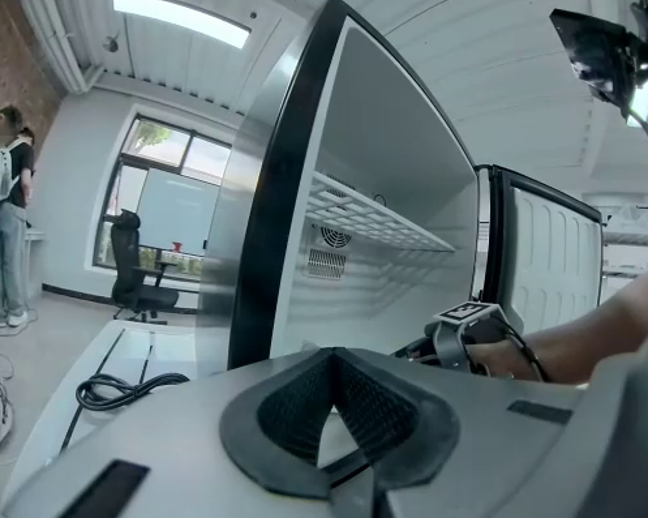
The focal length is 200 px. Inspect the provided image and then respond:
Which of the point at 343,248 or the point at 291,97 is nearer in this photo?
the point at 291,97

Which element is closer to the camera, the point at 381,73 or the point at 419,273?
the point at 381,73

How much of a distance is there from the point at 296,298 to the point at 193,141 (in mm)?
3371

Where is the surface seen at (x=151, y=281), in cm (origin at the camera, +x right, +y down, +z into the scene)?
(-188.9, 25.4, 177.0)

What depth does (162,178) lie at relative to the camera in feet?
6.468

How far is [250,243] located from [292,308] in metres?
0.273

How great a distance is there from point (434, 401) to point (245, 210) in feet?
0.379

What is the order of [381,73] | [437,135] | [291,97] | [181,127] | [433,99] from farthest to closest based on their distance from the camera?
1. [181,127]
2. [437,135]
3. [433,99]
4. [381,73]
5. [291,97]

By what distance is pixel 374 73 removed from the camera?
165 mm

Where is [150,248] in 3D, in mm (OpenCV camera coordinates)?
(-2168, -117, 2009)

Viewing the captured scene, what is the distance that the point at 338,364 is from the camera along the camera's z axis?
0.099 metres

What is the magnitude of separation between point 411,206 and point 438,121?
23.3 cm

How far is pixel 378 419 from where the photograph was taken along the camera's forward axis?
70mm

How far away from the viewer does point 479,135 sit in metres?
1.823

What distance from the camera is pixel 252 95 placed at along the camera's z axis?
197.9 cm

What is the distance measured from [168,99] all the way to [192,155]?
0.880 m

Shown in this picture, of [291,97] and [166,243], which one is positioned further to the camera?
[166,243]

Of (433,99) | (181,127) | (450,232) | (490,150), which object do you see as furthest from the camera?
(181,127)

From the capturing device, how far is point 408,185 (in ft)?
1.337

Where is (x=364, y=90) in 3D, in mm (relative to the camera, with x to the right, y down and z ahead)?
(48, -202, 190)

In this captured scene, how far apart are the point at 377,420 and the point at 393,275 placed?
413 mm

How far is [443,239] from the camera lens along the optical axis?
37.1 centimetres

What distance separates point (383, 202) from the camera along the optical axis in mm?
466
